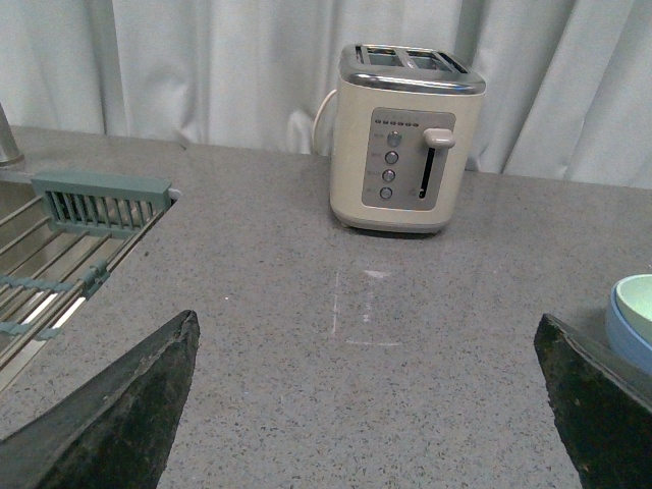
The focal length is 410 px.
vertical aim offset for the blue bowl at (630, 346), gripper frame = 15.1cm down.
distance, fingertips to the green bowl at (633, 289) = 38.0cm.
sideways alignment to the blue bowl at (630, 346) = 22.3cm to the right.
